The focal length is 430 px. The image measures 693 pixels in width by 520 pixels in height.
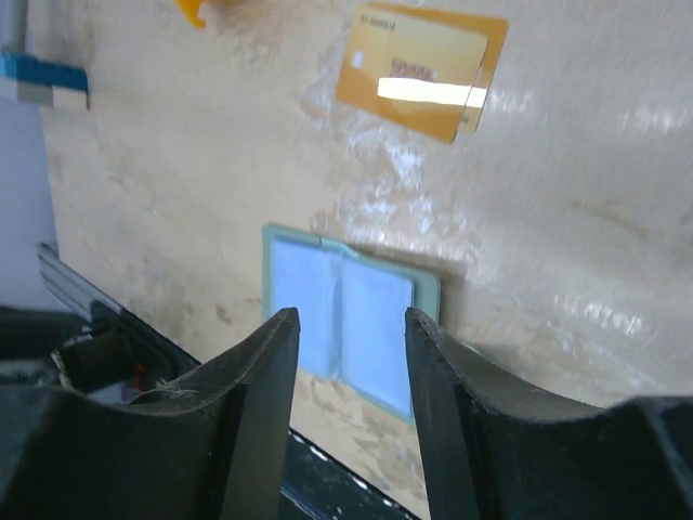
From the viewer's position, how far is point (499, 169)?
0.214 m

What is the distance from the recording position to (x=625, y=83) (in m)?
0.175

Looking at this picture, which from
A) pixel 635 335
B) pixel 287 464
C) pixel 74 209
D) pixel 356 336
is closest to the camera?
pixel 635 335

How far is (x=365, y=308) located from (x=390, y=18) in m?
0.166

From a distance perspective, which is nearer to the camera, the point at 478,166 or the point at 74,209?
the point at 478,166

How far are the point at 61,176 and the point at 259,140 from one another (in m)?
0.407

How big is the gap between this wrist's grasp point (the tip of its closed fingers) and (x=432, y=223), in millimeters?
113

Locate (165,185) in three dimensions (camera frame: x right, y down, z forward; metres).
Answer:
(-0.183, -0.078, 0.408)

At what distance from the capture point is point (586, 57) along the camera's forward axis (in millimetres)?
181

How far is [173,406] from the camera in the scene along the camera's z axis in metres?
0.065

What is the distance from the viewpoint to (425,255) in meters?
0.251

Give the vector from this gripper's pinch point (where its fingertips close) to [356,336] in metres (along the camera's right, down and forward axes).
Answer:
(0.003, 0.028, 0.130)

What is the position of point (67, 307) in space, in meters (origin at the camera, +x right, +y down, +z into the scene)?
(-0.437, 0.061, 0.640)

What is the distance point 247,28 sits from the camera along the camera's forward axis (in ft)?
0.979

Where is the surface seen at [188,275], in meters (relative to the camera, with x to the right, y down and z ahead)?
(-0.163, 0.009, 0.417)

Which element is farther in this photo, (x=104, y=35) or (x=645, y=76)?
(x=104, y=35)

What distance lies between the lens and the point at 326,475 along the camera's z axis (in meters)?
0.349

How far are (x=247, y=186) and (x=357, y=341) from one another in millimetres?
151

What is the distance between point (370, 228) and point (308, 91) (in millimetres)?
99

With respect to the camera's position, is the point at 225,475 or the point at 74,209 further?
the point at 74,209

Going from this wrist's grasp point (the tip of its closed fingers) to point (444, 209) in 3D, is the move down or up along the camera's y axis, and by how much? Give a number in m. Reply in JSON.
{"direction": "up", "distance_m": 0.050}

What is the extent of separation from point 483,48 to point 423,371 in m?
0.168

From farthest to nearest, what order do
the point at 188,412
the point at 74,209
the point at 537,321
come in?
the point at 74,209, the point at 537,321, the point at 188,412

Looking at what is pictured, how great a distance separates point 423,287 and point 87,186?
0.479m

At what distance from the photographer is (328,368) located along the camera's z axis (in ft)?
1.000

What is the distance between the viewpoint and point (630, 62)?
17.3 cm

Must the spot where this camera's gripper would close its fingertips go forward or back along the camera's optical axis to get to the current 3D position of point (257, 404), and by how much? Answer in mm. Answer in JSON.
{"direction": "back", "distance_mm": 62}
